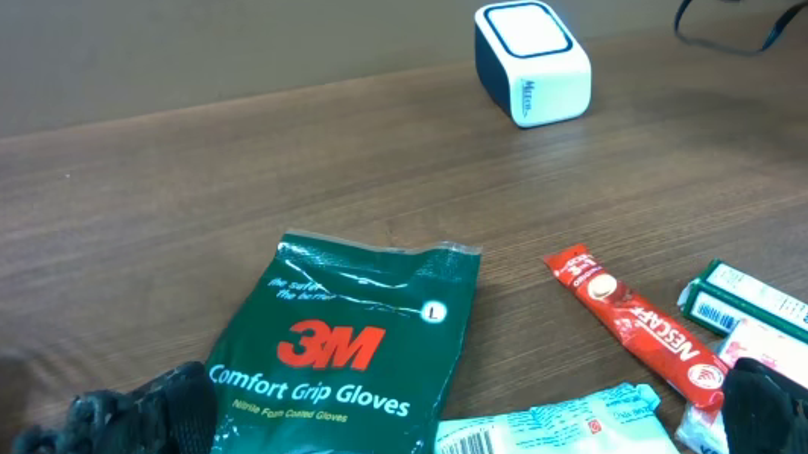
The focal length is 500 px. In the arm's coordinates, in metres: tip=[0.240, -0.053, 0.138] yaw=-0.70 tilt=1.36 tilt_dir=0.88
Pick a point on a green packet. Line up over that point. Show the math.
Green packet: at (334, 357)
Spot straight below the gripper: below the picture
Error right in the picture ≈ -0.074 m
Error up in the picture ≈ 0.102 m
Picture right, in the arm's axes = (cos(yaw), sin(yaw)) = (cos(-0.70), sin(-0.70)) = (0.765, -0.644)
Picture up, in the arm's axes = (-sin(yaw), cos(yaw)) = (0.644, 0.765)
Move = error right × picture right + error up × picture up = -0.074 × (0.765, -0.644) + 0.102 × (0.644, 0.765) = (0.009, 0.126) m
New position = tip + move = (0.240, -0.053) + (0.009, 0.126) = (0.249, 0.073) m
Distance to move = √(0.009² + 0.126²) = 0.126 m
Already lined up (within 0.02 m)? 0.126 ≥ 0.02, so no
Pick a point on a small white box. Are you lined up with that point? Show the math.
Small white box: at (529, 55)
Spot straight below the gripper: below the picture
Error right in the picture ≈ 0.052 m
Error up in the picture ≈ 0.407 m
Picture right, in the arm's axes = (cos(yaw), sin(yaw)) = (cos(-0.70), sin(-0.70)) = (0.765, -0.644)
Picture up, in the arm's axes = (-sin(yaw), cos(yaw)) = (0.644, 0.765)
Move = error right × picture right + error up × picture up = 0.052 × (0.765, -0.644) + 0.407 × (0.644, 0.765) = (0.302, 0.278) m
New position = tip + move = (0.240, -0.053) + (0.302, 0.278) = (0.542, 0.225) m
Distance to move = √(0.302² + 0.278²) = 0.410 m
Lined up (within 0.02 m)? 0.410 ≥ 0.02, so no
